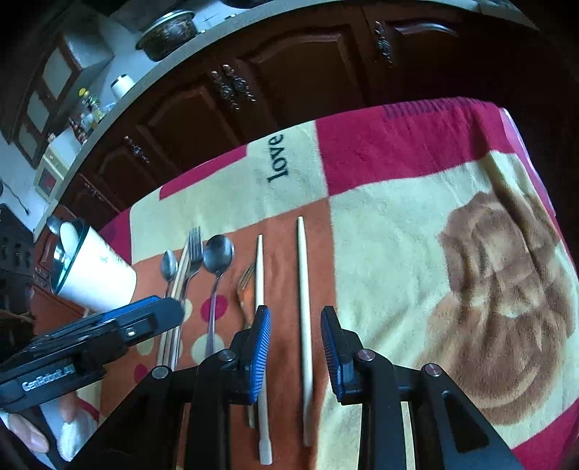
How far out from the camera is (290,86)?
18.49 inches

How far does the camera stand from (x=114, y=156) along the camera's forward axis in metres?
0.592

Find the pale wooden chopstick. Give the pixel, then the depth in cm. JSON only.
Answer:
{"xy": [303, 289], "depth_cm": 17.8}

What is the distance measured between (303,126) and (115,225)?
1.300ft

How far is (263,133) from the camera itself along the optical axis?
0.601 m

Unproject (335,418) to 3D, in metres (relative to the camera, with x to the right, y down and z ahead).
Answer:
(0.028, 0.104, 0.115)

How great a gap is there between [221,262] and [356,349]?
17.7 cm

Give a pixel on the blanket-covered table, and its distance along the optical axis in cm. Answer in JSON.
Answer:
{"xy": [398, 253], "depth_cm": 16.4}

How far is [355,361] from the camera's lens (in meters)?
0.075

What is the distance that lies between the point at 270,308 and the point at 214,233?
12.9 centimetres

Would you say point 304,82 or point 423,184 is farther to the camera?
point 304,82

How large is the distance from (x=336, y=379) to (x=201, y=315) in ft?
0.563

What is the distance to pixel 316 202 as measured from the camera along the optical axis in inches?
8.42

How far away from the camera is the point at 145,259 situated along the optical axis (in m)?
0.303

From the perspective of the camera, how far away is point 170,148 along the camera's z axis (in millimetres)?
617

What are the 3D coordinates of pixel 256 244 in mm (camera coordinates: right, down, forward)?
(-36, -13, 226)

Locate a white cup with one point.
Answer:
(98, 275)

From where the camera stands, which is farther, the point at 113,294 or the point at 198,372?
the point at 113,294

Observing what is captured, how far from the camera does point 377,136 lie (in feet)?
0.635

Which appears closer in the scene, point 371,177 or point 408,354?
point 408,354
